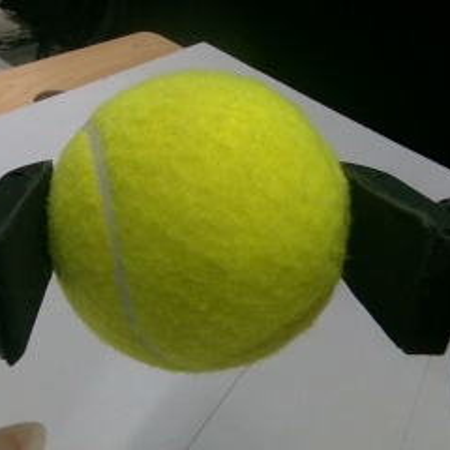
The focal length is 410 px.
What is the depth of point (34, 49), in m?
1.950
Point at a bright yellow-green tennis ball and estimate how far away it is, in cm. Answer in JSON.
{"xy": [197, 203], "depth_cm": 6.1}
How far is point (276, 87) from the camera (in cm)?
53.2
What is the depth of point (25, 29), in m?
2.053
